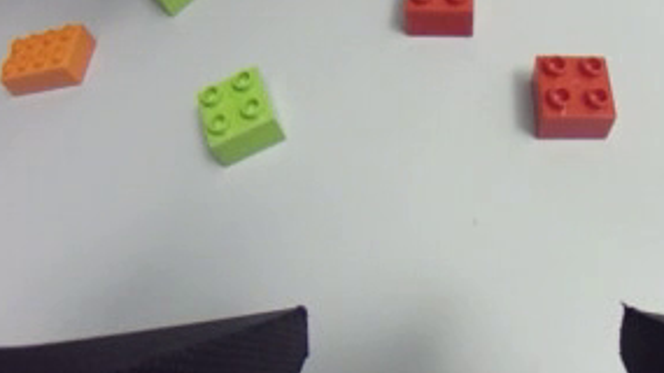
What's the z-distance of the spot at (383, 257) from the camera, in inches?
8.2in
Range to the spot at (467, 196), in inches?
8.2in
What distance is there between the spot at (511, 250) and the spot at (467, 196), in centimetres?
2.9cm
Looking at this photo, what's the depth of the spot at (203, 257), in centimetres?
22.5cm
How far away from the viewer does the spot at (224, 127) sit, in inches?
8.8in
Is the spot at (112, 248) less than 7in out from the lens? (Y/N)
N
